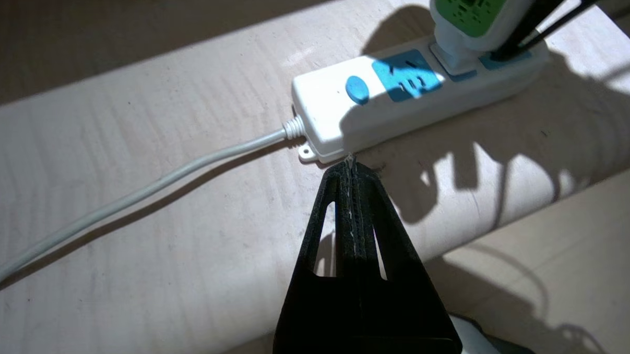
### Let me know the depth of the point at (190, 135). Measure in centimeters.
I'd estimate 22.9 cm.

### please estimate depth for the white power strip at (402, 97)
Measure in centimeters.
It's 19.0 cm away.

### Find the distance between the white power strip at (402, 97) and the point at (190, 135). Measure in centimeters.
Close to 13.9 cm.

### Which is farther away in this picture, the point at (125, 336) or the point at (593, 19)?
The point at (593, 19).

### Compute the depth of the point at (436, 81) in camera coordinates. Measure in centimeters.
It's about 19.2 cm away.

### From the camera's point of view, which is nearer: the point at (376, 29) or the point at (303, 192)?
The point at (303, 192).

